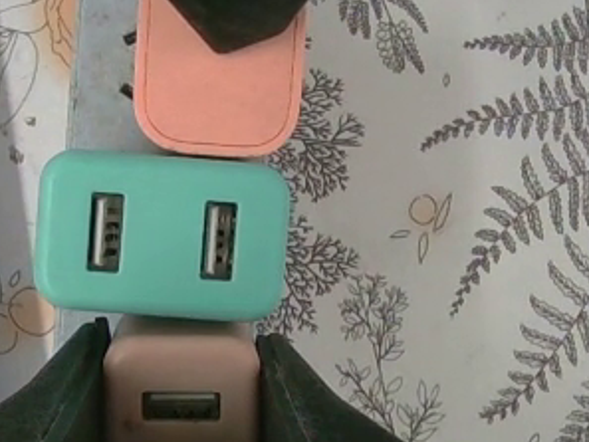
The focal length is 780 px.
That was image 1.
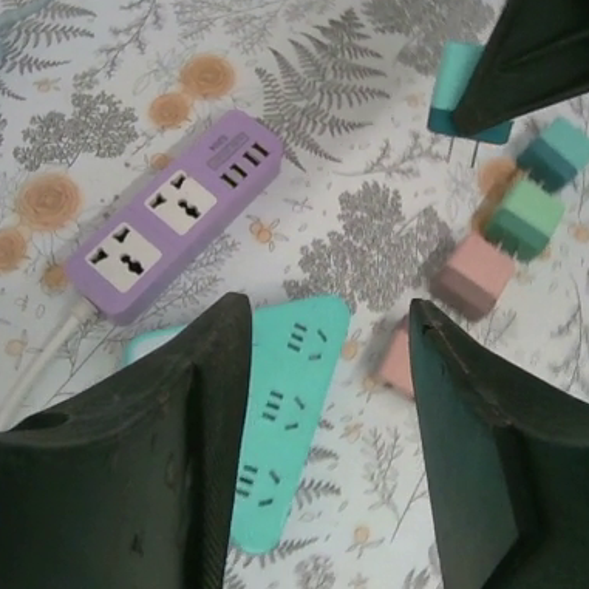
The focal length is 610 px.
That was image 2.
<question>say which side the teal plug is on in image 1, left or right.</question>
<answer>left</answer>
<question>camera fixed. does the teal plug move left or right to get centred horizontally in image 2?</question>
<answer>left</answer>
